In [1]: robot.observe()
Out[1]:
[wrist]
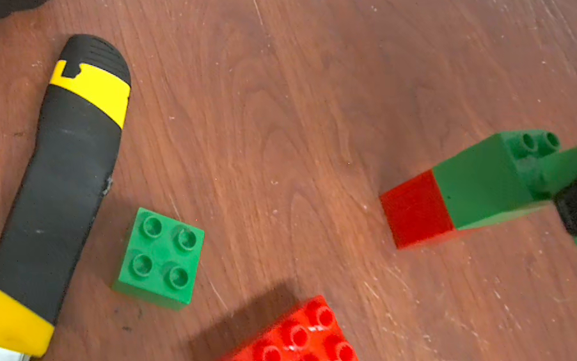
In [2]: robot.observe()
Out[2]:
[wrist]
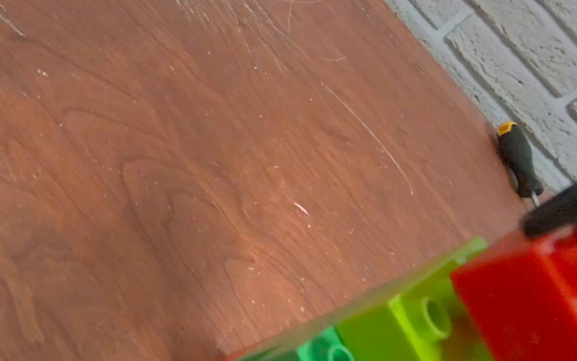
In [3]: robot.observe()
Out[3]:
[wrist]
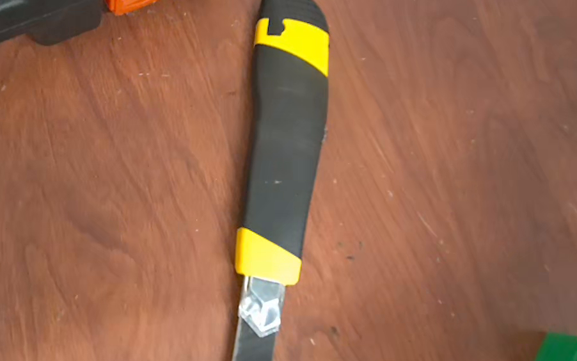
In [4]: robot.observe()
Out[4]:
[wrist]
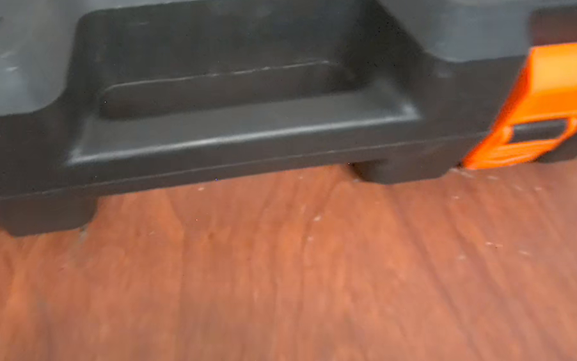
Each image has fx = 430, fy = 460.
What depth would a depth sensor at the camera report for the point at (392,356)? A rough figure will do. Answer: The depth of the point at (392,356) is 166 millimeters.
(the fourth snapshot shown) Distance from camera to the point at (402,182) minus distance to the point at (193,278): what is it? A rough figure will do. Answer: Subtracting the depth of the point at (193,278) from that of the point at (402,182) gives 47 millimeters.
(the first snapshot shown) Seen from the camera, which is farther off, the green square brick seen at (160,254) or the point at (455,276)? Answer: From the camera's viewpoint, the farther of the green square brick seen at (160,254) and the point at (455,276) is the point at (455,276).
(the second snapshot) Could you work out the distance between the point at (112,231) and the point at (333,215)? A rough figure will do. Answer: A straight line from the point at (112,231) to the point at (333,215) would be 159 millimeters long.
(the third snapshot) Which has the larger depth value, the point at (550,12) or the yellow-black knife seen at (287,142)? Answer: Between the point at (550,12) and the yellow-black knife seen at (287,142), the one lying at greater depth is the point at (550,12).
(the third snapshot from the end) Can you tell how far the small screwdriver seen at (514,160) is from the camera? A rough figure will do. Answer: The camera sees the small screwdriver seen at (514,160) at a depth of 539 millimeters.
